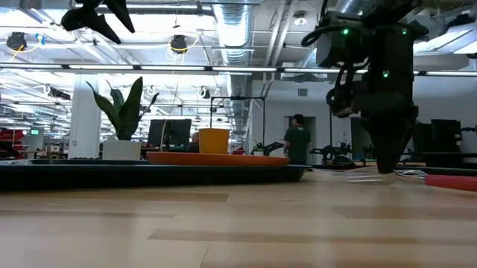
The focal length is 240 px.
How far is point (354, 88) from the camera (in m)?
0.363
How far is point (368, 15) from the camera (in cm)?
33.9
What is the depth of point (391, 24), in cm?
35.1
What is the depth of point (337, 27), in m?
0.324
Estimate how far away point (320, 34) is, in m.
0.368
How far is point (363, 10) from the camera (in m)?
0.386
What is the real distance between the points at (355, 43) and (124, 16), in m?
0.446
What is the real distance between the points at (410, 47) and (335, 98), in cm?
11.6
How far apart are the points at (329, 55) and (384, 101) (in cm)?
10.2
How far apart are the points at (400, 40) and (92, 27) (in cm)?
56.5
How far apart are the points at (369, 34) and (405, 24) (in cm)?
5.8
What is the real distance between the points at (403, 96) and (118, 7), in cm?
51.9
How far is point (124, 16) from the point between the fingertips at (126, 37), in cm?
4.6
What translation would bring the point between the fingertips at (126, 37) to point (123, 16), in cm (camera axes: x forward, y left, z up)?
-3.6, -1.1, 2.8
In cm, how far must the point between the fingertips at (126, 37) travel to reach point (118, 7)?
6.3
